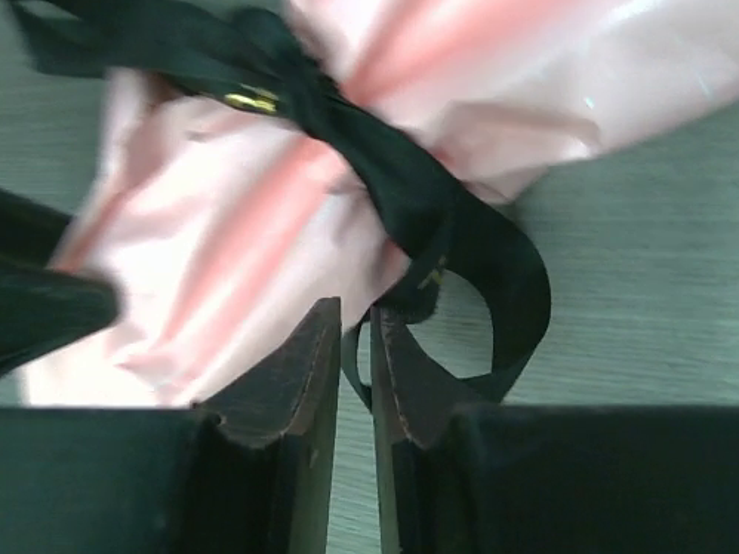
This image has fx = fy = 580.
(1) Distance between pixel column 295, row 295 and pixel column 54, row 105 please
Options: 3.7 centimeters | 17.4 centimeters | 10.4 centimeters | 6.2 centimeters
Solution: 17.4 centimeters
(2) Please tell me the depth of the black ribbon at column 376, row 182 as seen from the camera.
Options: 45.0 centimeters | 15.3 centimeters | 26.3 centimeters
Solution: 15.3 centimeters
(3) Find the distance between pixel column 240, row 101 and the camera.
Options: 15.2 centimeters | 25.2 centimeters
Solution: 15.2 centimeters
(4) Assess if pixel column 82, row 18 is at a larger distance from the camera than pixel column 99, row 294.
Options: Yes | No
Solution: Yes
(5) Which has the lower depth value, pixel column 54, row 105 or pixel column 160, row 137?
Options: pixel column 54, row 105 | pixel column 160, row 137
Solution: pixel column 160, row 137
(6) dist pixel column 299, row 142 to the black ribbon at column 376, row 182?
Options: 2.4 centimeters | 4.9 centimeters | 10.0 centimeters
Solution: 2.4 centimeters
